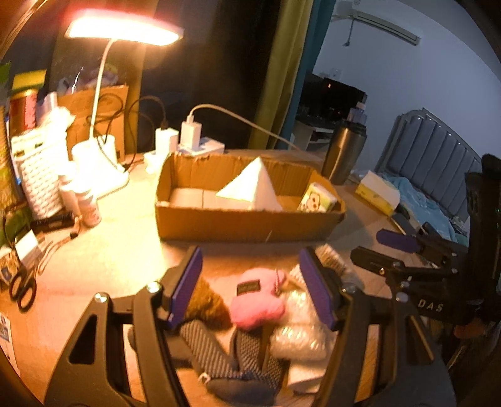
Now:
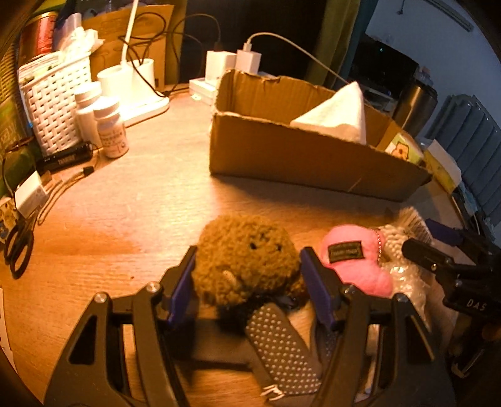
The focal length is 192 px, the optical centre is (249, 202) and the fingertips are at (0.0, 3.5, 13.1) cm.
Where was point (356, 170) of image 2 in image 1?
[264, 227]
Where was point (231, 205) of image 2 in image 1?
[175, 261]
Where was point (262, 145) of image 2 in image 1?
[188, 221]
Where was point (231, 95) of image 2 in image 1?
[174, 173]
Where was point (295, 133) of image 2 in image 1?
[207, 212]
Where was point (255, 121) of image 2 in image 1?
[180, 208]
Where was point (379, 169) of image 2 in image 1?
[284, 223]
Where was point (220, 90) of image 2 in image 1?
[162, 177]
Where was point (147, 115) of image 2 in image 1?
[112, 189]
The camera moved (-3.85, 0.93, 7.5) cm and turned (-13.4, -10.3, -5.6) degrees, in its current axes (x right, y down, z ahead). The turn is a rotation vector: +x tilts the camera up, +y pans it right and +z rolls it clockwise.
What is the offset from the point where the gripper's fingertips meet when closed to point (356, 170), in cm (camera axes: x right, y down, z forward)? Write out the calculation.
In image 1: (264, 227)
Lens distortion: too large to triangulate
Depth by eye ≈ 15.7 cm
Right of the camera ≈ 10.0 cm
Down from the camera ≈ -3.0 cm
Offset = (right, down, depth) - fingertips = (10.0, -3.0, 15.7) - (0.0, 3.5, 13.1) = (10.0, -6.5, 2.6) cm
Between the fingers? no
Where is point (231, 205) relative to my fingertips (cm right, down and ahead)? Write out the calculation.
In image 1: (175, 261)
Lens distortion: too large to triangulate
Depth by eye ≈ 15.8 cm
Right of the camera = (x - centre x) × depth / focal length = (231 - 249) × 15.8 / 192 = -1.5 cm
Down from the camera = (y - centre y) × depth / focal length = (205 - 202) × 15.8 / 192 = 0.2 cm
Offset = (right, down, depth) - fingertips = (-1.5, 0.2, 15.8) - (0.0, 3.5, 13.1) = (-1.5, -3.3, 2.7) cm
Between the fingers? no
